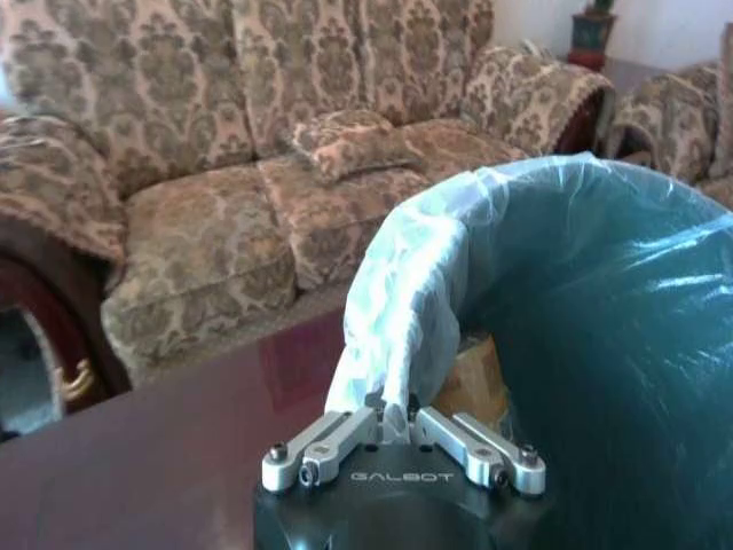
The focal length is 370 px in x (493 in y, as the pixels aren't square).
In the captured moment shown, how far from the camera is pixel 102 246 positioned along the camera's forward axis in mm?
1050

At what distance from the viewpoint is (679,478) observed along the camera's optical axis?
253 millimetres

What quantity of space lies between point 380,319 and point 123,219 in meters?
1.33

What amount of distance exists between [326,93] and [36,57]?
3.277 ft

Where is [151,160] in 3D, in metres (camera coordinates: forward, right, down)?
(1.420, -0.837, -0.333)

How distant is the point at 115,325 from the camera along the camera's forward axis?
1018mm

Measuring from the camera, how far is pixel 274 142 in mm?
1604

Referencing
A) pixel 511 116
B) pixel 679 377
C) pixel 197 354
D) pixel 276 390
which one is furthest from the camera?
pixel 511 116

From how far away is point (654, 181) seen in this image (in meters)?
0.23

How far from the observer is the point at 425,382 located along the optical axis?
0.23m

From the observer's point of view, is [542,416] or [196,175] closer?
[542,416]

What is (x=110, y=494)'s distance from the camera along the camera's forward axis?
57.6cm

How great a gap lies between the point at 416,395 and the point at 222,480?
482 millimetres

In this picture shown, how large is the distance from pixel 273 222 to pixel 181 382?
60.0 cm

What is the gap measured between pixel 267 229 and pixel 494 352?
1010 millimetres

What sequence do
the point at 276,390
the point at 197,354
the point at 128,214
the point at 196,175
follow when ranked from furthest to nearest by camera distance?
1. the point at 196,175
2. the point at 128,214
3. the point at 197,354
4. the point at 276,390

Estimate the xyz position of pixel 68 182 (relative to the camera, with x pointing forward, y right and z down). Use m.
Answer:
(1.097, -0.894, -0.209)

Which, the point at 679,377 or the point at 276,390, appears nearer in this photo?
the point at 679,377

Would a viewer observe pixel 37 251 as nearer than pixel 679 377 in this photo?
No

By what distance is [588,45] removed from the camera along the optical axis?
2.38m

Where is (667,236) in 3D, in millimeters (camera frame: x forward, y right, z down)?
(241, 192, -20)

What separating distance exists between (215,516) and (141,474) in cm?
14.8

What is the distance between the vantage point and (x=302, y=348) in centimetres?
78.2
